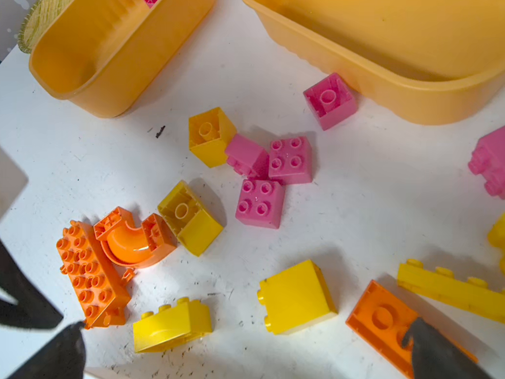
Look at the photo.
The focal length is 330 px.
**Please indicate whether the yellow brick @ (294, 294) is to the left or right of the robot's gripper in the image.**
right

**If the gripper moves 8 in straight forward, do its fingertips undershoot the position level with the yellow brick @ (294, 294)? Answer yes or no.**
no

